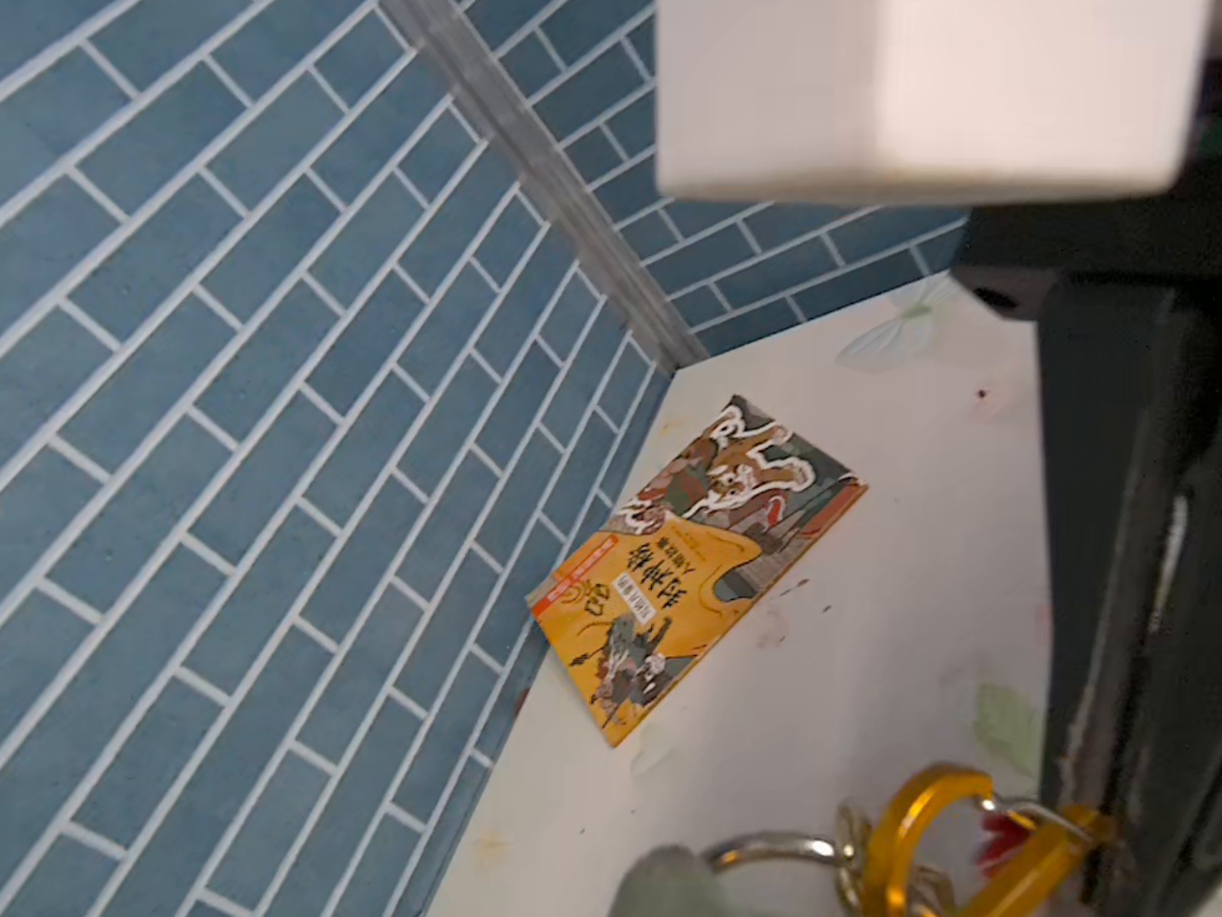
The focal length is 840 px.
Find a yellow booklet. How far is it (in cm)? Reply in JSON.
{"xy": [752, 493], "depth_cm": 60.4}
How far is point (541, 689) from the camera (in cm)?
63.4
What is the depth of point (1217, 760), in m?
0.101
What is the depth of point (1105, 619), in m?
0.114
